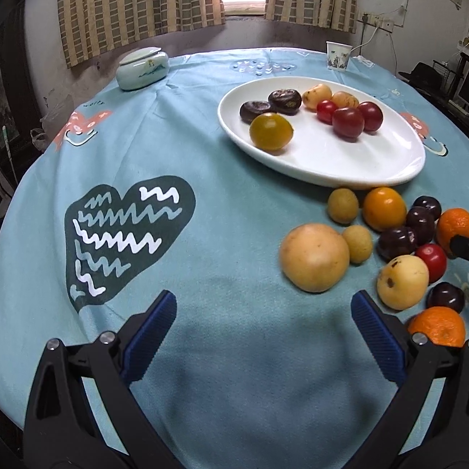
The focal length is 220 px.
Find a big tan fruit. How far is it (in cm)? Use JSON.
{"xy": [314, 257], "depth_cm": 12.7}
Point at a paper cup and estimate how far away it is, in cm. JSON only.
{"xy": [338, 55], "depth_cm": 42.0}
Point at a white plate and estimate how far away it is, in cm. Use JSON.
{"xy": [335, 162], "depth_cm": 21.3}
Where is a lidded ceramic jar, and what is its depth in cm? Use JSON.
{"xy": [142, 69], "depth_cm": 33.8}
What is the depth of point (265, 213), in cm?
17.8
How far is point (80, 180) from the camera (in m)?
0.20
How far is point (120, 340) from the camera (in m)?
0.06
